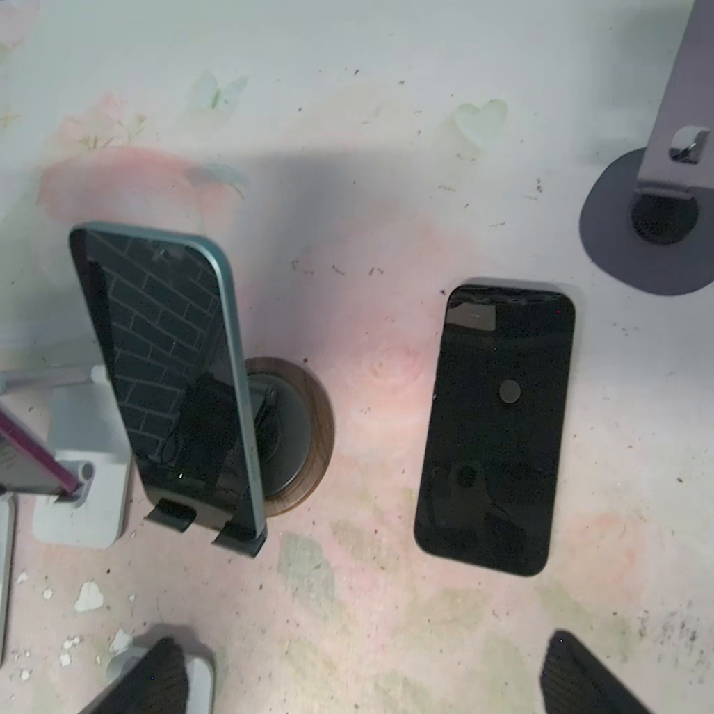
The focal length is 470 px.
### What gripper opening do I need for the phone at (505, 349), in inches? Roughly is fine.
I'd estimate 3 inches.

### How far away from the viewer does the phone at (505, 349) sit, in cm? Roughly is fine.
27 centimetres from the camera.

